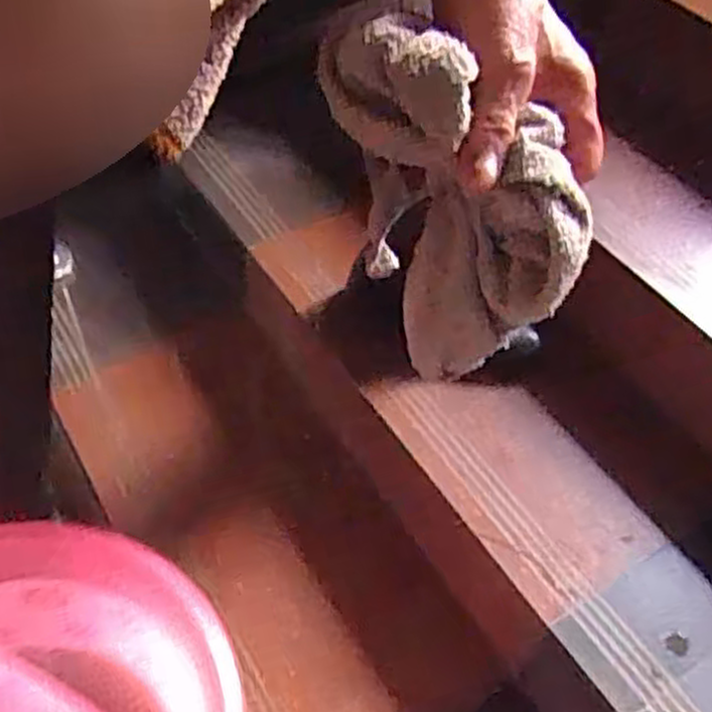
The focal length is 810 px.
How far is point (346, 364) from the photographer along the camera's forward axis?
1044mm

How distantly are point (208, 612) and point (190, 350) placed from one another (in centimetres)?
55.7

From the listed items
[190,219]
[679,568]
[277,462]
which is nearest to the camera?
[679,568]

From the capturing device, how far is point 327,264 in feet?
3.523

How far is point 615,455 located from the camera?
918mm

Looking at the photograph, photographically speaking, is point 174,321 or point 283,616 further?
point 174,321

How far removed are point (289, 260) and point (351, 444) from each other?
0.258 m

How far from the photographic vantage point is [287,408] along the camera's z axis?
1053mm

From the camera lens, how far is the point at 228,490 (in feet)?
3.310

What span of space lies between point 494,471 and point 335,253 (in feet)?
1.229

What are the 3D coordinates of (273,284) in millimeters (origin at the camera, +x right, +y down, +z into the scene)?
(-113, -98, 1100)

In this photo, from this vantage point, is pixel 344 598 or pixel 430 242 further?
pixel 344 598

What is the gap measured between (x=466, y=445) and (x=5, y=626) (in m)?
0.483

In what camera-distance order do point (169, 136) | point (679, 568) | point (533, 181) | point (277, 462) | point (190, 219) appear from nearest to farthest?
1. point (533, 181)
2. point (169, 136)
3. point (679, 568)
4. point (277, 462)
5. point (190, 219)

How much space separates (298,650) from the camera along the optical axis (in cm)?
89.1

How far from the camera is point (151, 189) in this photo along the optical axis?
3.817 feet

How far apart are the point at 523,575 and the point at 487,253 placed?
479mm

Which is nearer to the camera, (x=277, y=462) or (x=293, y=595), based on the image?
(x=293, y=595)

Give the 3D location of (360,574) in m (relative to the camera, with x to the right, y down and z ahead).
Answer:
(0.005, 0.261, 0.980)

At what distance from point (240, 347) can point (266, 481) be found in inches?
7.50

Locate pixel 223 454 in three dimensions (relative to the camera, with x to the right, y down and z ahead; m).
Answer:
(-0.169, 0.125, 1.034)

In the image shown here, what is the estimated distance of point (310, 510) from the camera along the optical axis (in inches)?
39.58

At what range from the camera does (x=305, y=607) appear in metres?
0.927
